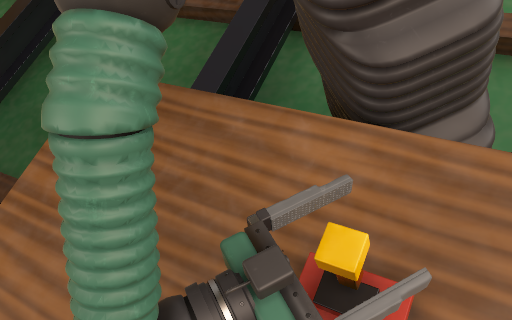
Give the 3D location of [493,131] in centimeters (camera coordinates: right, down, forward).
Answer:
(47.4, -5.7, 88.6)

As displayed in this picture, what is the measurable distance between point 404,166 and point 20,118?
2118 mm

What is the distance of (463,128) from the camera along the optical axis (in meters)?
0.875

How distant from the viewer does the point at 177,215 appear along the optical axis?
0.732m

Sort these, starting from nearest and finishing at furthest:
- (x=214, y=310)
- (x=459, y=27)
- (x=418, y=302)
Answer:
1. (x=214, y=310)
2. (x=418, y=302)
3. (x=459, y=27)

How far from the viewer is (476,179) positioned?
62.3 cm

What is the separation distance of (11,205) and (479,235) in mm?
806

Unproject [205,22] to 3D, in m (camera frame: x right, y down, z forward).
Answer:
(-0.252, -0.685, 2.215)

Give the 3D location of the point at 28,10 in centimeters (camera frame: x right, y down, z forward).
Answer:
(-115.0, -75.5, 224.6)

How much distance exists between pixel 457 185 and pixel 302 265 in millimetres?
246

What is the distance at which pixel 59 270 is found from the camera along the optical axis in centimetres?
74.1

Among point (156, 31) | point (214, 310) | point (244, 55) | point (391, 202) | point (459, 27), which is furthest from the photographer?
point (244, 55)

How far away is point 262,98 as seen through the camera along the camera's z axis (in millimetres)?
1853

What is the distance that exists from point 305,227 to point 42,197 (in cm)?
50.9

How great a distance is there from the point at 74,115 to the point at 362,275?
39.1cm

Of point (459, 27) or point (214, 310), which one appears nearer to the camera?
point (214, 310)

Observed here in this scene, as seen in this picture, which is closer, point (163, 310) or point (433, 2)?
point (163, 310)

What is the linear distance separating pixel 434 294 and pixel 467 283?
0.043m

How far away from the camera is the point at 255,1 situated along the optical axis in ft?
5.735

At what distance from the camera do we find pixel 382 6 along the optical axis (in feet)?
2.299

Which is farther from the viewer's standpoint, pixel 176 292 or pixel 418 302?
pixel 176 292

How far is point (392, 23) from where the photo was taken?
0.721 meters

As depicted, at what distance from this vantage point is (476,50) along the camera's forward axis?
749mm
